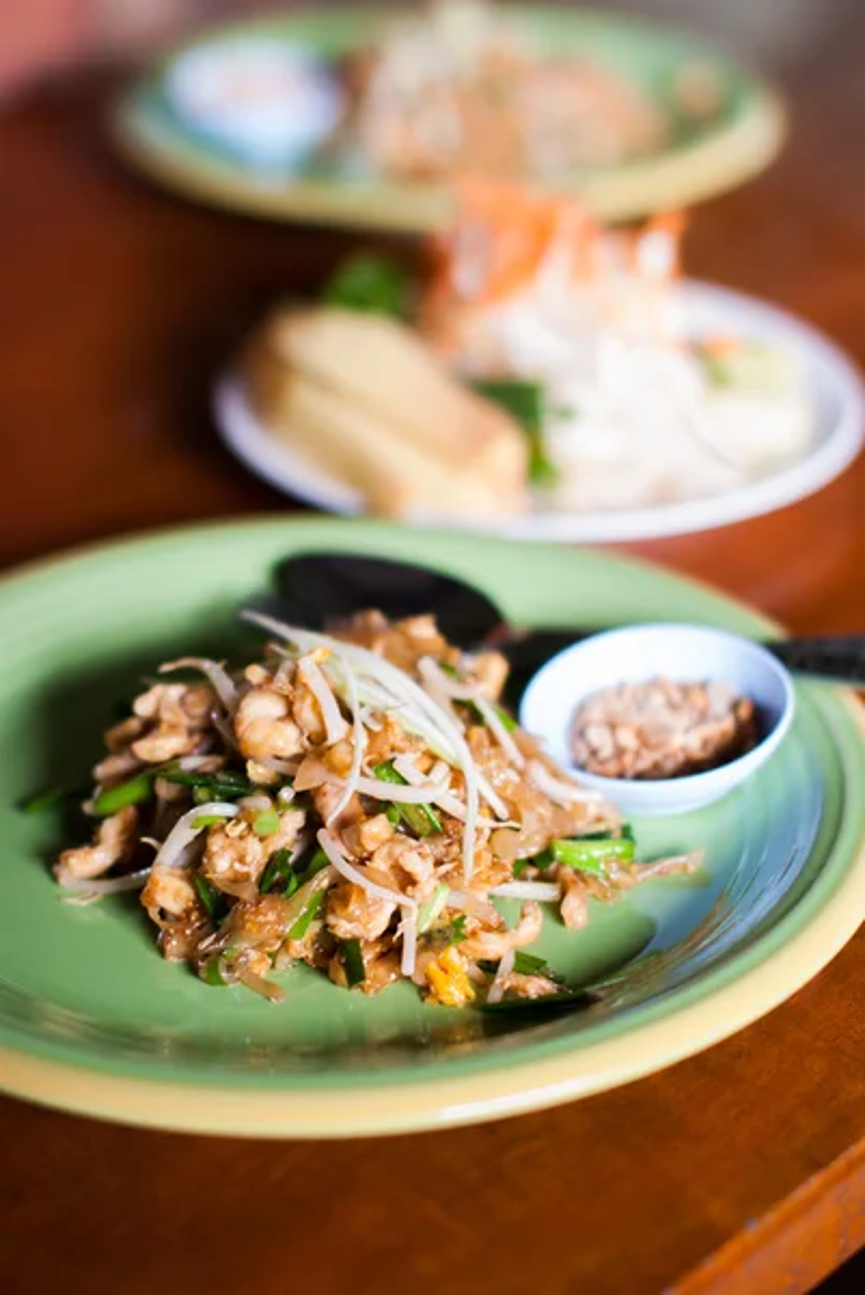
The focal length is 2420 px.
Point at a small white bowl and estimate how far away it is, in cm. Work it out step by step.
Position in the image: (674, 665)
Edges: (523, 702), (794, 704)
Size in the image = sqrt((794 - 523)^2 + (704 - 702)^2) = 271 px
Physical size ≈ 8.0 cm
Distance = focal length * physical size / size in the image = 2420 * 8.0 / 271 = 71.4 cm
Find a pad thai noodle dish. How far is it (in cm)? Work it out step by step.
Position in the image: (352, 819)
Edges: (93, 773), (695, 864)
Size in the image = sqrt((695 - 93)^2 + (864 - 773)^2) = 609 px
Physical size ≈ 15.8 cm
Distance = focal length * physical size / size in the image = 2420 * 15.8 / 609 = 62.8 cm
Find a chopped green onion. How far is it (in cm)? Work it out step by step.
Position in the image: (542, 1002)
Edges: (479, 1009), (596, 998)
Size in the image = sqrt((596 - 479)^2 + (1009 - 998)^2) = 118 px
Physical size ≈ 2.9 cm
Distance = focal length * physical size / size in the image = 2420 * 2.9 / 118 = 59.5 cm
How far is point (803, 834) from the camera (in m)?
0.644
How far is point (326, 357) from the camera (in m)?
0.907
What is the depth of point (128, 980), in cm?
61.0
